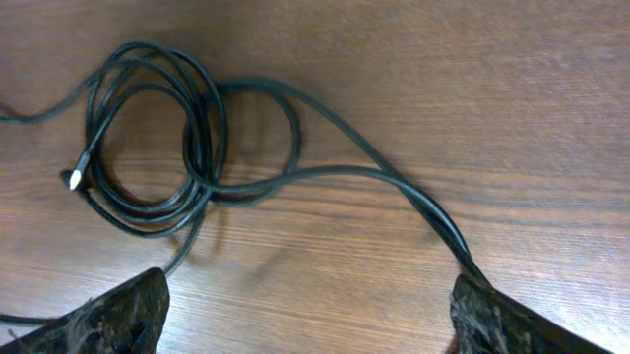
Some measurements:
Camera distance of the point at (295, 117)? About 22.1 cm.
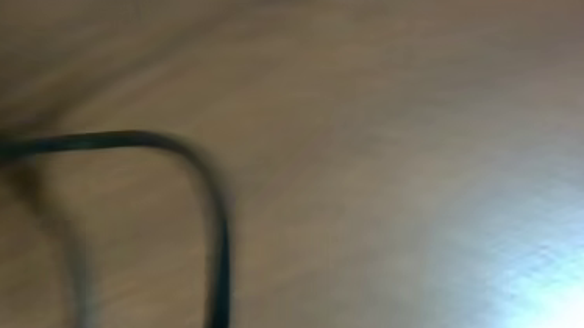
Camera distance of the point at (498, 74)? About 21.9 cm.
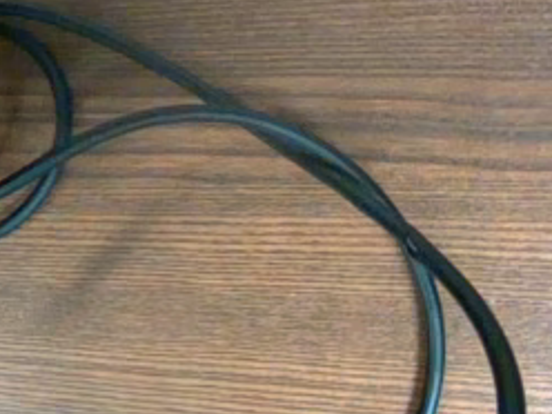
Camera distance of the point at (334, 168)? About 24.3 cm.
